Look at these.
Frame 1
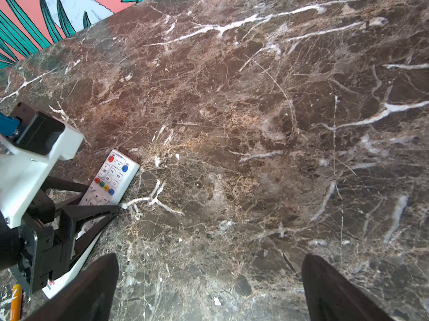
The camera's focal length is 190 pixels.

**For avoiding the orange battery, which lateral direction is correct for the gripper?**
right

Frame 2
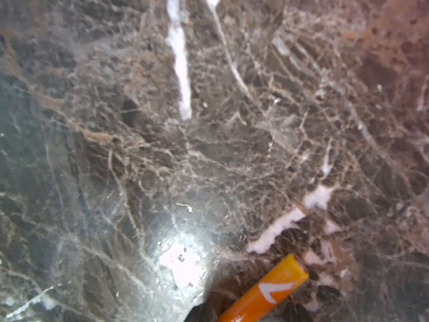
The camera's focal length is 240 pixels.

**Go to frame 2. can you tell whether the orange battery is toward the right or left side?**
right

